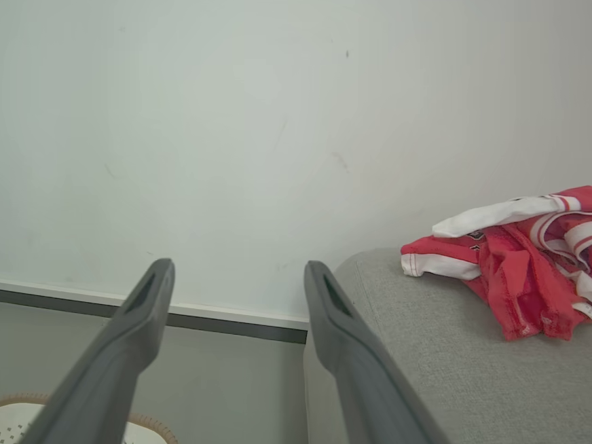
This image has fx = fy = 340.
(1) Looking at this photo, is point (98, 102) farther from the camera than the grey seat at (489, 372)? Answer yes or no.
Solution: yes
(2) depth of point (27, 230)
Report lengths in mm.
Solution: roughly 631 millimetres
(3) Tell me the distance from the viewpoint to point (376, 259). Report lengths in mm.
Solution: roughly 487 millimetres
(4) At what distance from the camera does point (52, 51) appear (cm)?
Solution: roughly 51.0 centimetres
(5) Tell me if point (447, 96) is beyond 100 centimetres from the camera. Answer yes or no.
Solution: no
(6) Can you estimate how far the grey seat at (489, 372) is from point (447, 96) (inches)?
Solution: roughly 17.1 inches
